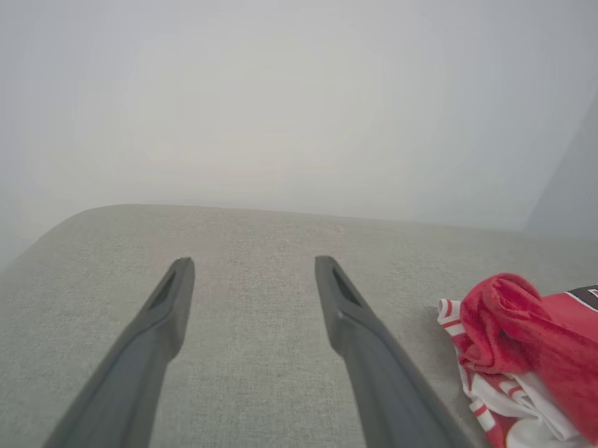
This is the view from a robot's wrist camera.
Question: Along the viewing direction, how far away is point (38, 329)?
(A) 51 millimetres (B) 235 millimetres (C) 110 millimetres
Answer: B

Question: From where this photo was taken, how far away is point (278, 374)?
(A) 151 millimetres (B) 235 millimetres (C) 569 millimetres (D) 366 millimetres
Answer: B

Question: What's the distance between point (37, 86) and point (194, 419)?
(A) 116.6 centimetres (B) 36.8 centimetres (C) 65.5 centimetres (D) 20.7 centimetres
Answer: C

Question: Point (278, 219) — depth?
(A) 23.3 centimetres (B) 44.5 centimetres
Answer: B

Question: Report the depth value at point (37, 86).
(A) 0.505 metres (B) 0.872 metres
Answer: A

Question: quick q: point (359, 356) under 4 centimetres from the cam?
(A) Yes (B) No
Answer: B

